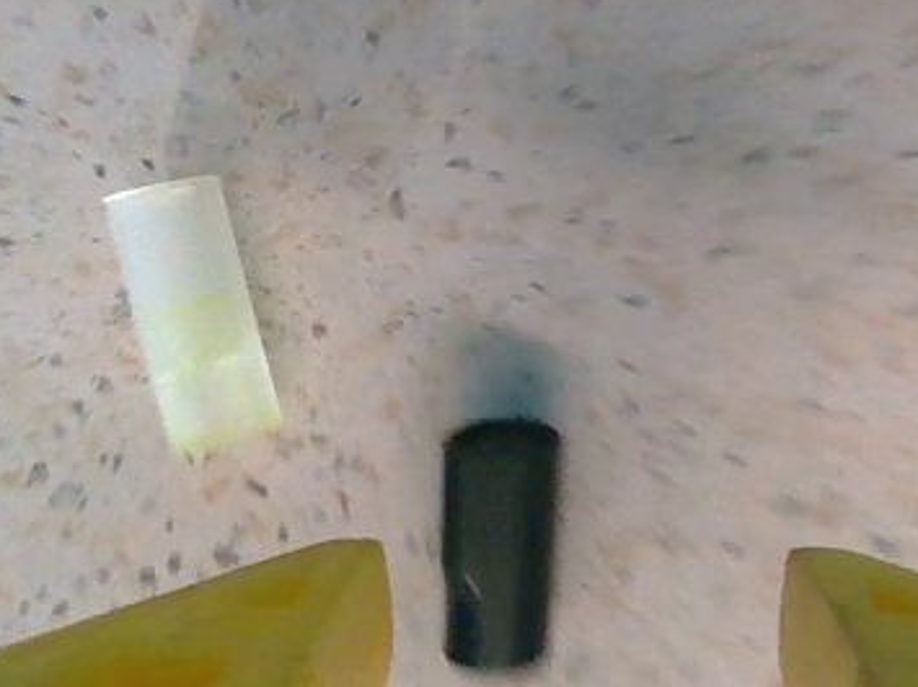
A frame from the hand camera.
Q1. Split the photo with one vertical cut so the black cap at <500, 538> and the pale cap at <192, 316> land in different parts: is the black cap at <500, 538> in the left or right part?
A1. right

Q2. If a horizontal line sweeps down the photo from its top edge, which would it touch first, the pale cap at <192, 316> or the black cap at <500, 538>?
A2. the pale cap

Q3. After the pale cap at <192, 316> and the black cap at <500, 538> trade places, the black cap at <500, 538> ends up on which side of where it started in the image, right or left?
A3. left

